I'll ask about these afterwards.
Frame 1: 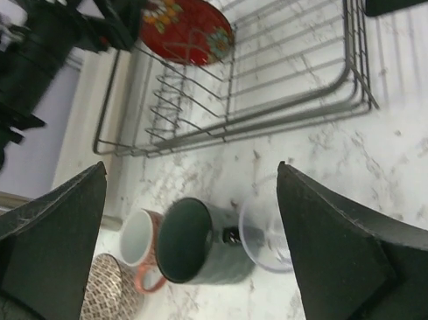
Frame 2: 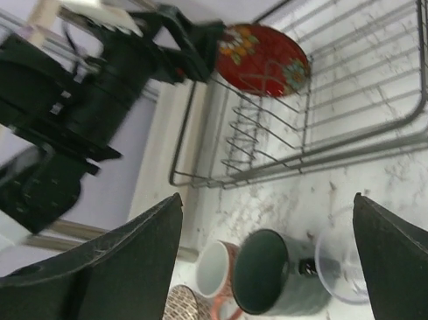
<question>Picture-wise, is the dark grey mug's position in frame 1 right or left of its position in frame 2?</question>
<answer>left</answer>
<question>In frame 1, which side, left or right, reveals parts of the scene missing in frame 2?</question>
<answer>right</answer>
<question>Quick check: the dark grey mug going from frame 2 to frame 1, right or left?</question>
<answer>left</answer>
